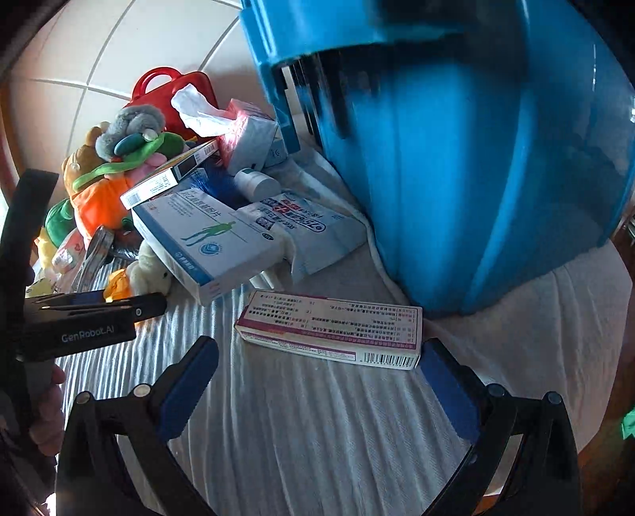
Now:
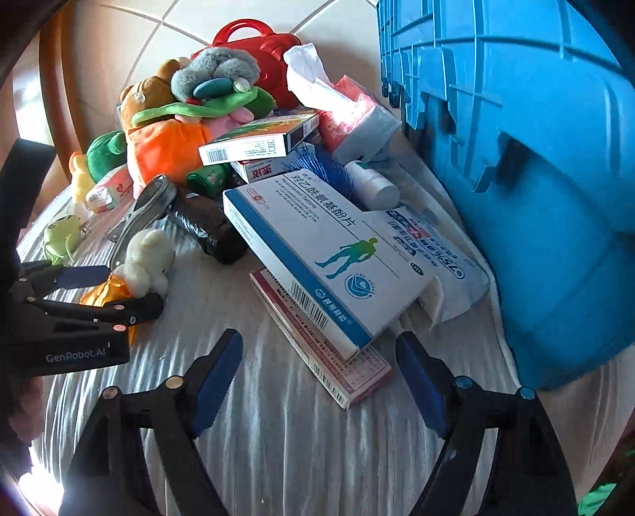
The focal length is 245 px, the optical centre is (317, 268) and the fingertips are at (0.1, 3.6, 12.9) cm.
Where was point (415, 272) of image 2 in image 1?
[264, 238]
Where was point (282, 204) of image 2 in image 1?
[169, 209]
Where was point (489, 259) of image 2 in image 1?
[366, 209]
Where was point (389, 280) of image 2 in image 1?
[237, 243]
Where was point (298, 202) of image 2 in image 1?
[181, 207]
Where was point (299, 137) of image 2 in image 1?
[190, 166]
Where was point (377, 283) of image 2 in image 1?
[226, 246]
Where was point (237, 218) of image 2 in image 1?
[139, 224]
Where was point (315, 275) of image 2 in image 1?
[178, 245]
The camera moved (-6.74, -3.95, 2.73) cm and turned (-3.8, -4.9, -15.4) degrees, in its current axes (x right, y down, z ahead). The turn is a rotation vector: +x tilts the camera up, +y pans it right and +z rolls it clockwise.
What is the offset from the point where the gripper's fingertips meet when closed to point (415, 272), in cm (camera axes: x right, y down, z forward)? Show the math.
Same point in image 1: (264, 238)
Lens distortion: small
Without the rotation = (264, 238) rotated by (3.8, 4.9, 15.4) degrees = (297, 212)
Disparity in x = 297 - 415 = -118 px
Pixels from centre = 297 - 317 = -20 px
Depth = (focal length × move right - pixels from centre × move ahead) / disparity = (245 × (-6.74) - (-20) × 2.73) / (-118) = (-1651.3 - (-54.6)) / (-118) = -1596.7 / (-118) = 13.5 cm
Right of the camera ≈ 5.8 cm
Down from the camera ≈ 0.2 cm
Offset = (right, down, depth) - fingertips = (5.8, 0.2, 13.5) - (0.1, 3.6, 12.9) = (5.7, -3.4, 0.6) cm
Is that point where the fingertips would close? no
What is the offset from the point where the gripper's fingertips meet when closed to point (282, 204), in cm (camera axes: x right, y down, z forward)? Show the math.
Same point in image 1: (169, 209)
Lens distortion: too large to triangulate
Depth ≈ 14.4 cm
Right of the camera = (x - centre x) × depth / focal length = (282 - 317) × 14.4 / 245 = -2.1 cm
Down from the camera = (y - centre y) × depth / focal length = (204 - 268) × 14.4 / 245 = -3.8 cm
Offset = (right, down, depth) - fingertips = (-2.1, -3.8, 14.4) - (0.1, 3.6, 12.9) = (-2.2, -7.4, 1.5) cm
Is that point where the fingertips would close? no
